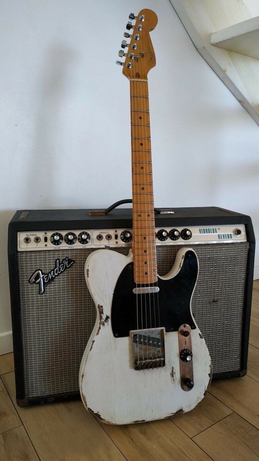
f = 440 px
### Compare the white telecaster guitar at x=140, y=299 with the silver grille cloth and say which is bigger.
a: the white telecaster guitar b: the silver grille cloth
a

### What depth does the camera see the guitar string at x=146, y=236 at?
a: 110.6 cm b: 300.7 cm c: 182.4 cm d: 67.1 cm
a

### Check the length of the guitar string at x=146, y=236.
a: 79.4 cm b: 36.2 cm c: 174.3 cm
a

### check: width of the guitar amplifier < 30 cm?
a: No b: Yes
a

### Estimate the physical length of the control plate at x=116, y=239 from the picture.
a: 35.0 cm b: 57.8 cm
b

